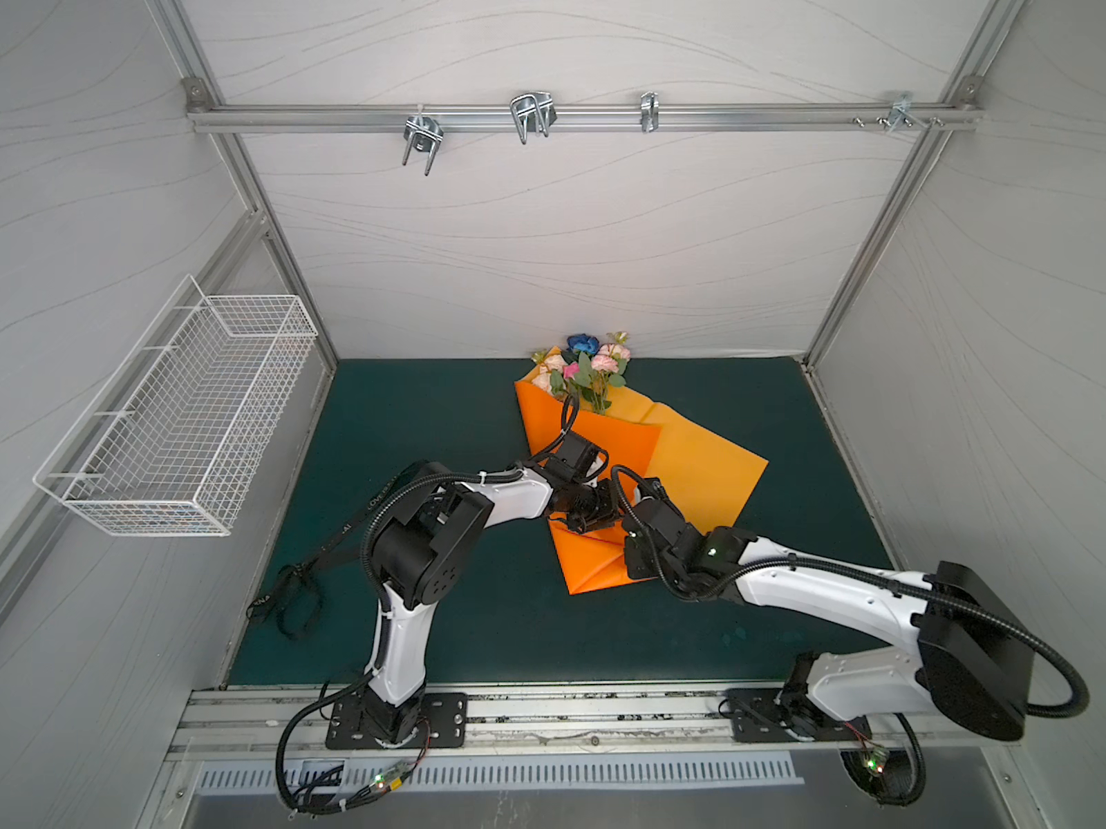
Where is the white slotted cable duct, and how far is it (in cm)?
(461, 772), 71.3 cm
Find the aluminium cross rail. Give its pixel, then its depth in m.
(218, 117), 0.802 m
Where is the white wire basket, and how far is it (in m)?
(175, 441), 0.696 m
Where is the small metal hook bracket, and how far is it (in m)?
(649, 119), 0.798 m
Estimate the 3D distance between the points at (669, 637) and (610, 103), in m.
0.880
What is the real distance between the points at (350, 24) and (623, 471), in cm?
77.5
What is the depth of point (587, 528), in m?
0.872
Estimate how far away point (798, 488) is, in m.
1.019
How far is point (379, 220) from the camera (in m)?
0.980
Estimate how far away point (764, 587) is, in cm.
55.2
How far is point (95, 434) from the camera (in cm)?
60.0
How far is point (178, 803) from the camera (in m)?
0.691
